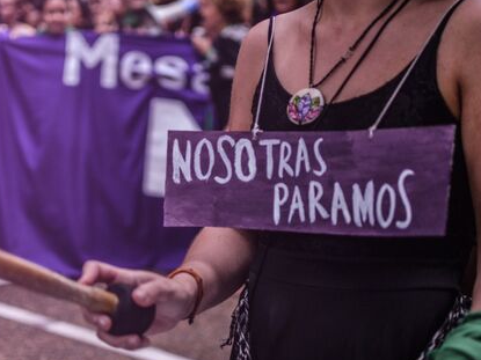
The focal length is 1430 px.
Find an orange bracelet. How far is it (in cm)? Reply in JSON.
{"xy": [197, 289], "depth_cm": 200.6}
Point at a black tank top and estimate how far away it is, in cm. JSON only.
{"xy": [399, 115], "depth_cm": 186.6}
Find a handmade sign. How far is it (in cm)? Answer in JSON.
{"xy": [311, 181], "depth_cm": 187.6}
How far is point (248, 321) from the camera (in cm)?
203.2
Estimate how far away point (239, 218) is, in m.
1.93
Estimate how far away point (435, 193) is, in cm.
178.0
